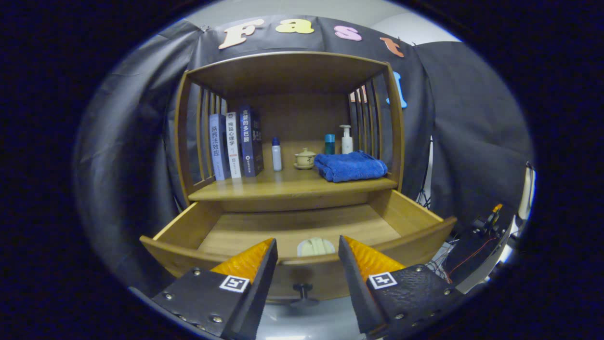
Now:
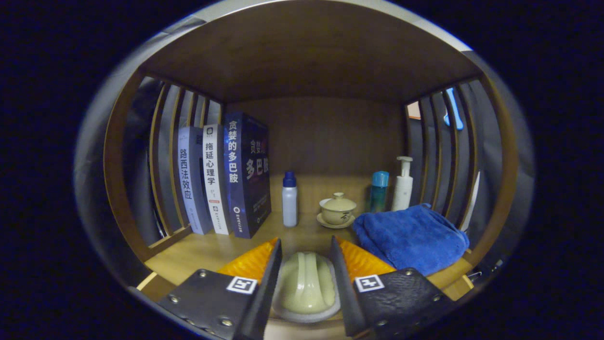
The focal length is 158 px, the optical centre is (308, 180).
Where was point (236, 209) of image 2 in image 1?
[247, 157]
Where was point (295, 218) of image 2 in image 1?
[280, 165]
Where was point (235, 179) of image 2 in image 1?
[247, 140]
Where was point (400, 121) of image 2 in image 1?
[345, 104]
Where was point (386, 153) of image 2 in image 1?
[334, 123]
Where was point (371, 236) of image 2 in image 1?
[321, 161]
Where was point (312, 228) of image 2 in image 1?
[291, 171]
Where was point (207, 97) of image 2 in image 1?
[220, 96]
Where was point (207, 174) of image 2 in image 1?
[229, 140]
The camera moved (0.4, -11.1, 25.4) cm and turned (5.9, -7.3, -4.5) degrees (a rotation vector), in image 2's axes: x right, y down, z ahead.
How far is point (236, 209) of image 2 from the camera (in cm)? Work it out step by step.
Same point in image 1: (247, 157)
Lens distortion: too large to triangulate
Depth ~ 27.3 cm
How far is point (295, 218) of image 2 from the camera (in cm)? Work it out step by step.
Same point in image 1: (280, 165)
Lens distortion: too large to triangulate
Depth ~ 34.9 cm
